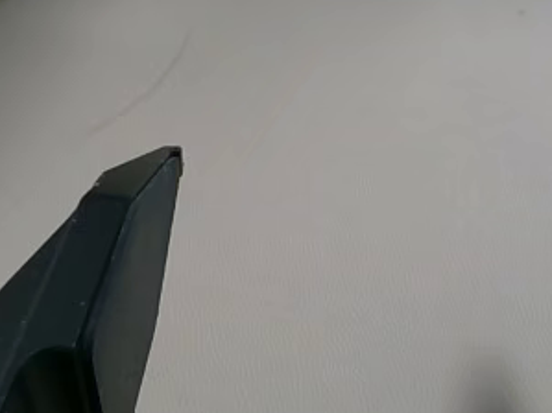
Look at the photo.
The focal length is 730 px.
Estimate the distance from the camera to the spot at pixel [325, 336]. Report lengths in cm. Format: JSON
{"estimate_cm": 14.8}

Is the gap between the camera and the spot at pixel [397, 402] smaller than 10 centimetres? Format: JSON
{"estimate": false}

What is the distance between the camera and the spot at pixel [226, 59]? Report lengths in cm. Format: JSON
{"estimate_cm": 18.9}

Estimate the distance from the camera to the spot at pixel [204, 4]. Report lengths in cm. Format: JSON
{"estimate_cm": 20.0}

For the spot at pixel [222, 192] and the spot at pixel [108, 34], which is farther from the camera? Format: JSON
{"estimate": "spot at pixel [108, 34]"}

